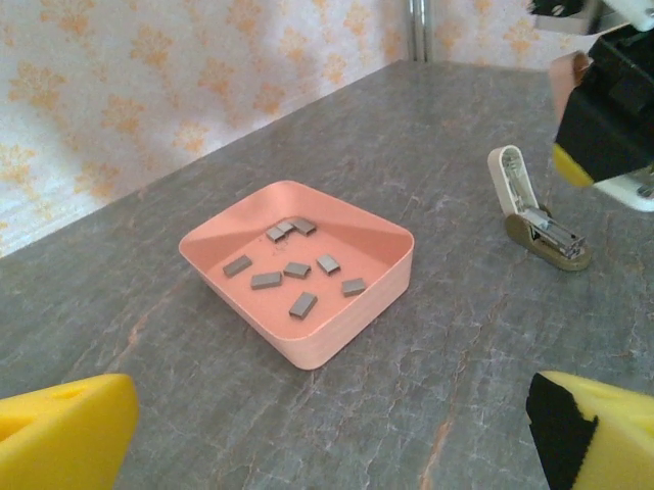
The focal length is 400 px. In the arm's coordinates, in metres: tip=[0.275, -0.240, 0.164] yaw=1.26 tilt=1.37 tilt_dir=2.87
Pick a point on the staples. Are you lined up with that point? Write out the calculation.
Staples: pixel (295, 272)
Going straight down, the gripper lands: below the picture
Gap right in the picture ≈ -0.055 m
Gap up in the picture ≈ 0.213 m
Picture right, in the arm's axes = (cos(yaw), sin(yaw)) = (cos(1.26), sin(1.26)) = (0.306, 0.952)
Picture up, in the arm's axes = (-sin(yaw), cos(yaw)) = (-0.952, 0.306)
Move = gap right × picture right + gap up × picture up = -0.055 × (0.306, 0.952) + 0.213 × (-0.952, 0.306) = (-0.220, 0.013) m
Target = tip + move = (0.275, -0.240) + (-0.220, 0.013) = (0.055, -0.227) m
Distance to move = √((-0.220)² + 0.013²) = 0.220 m
Lined up (within 0.02 m)? 0.220 ≥ 0.02, so no
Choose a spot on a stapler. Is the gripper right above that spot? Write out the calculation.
Stapler: pixel (543, 233)
Going straight down, the gripper lands: below the picture
Gap right in the picture ≈ 0.148 m
Gap up in the picture ≈ 0.204 m
Picture right, in the arm's axes = (cos(yaw), sin(yaw)) = (cos(1.26), sin(1.26)) = (0.306, 0.952)
Picture up, in the arm's axes = (-sin(yaw), cos(yaw)) = (-0.952, 0.306)
Move = gap right × picture right + gap up × picture up = 0.148 × (0.306, 0.952) + 0.204 × (-0.952, 0.306) = (-0.149, 0.203) m
Target = tip + move = (0.275, -0.240) + (-0.149, 0.203) = (0.126, -0.037) m
Distance to move = √((-0.149)² + 0.203²) = 0.252 m
Lined up (within 0.02 m)? 0.252 ≥ 0.02, so no
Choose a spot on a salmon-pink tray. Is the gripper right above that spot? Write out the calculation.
Salmon-pink tray: pixel (393, 281)
Going straight down, the gripper lands: below the picture
Gap right in the picture ≈ 0.026 m
Gap up in the picture ≈ 0.164 m
Picture right, in the arm's axes = (cos(yaw), sin(yaw)) = (cos(1.26), sin(1.26)) = (0.306, 0.952)
Picture up, in the arm's axes = (-sin(yaw), cos(yaw)) = (-0.952, 0.306)
Move = gap right × picture right + gap up × picture up = 0.026 × (0.306, 0.952) + 0.164 × (-0.952, 0.306) = (-0.148, 0.075) m
Target = tip + move = (0.275, -0.240) + (-0.148, 0.075) = (0.127, -0.165) m
Distance to move = √((-0.148)² + 0.075²) = 0.166 m
Lined up (within 0.02 m)? 0.166 ≥ 0.02, so no
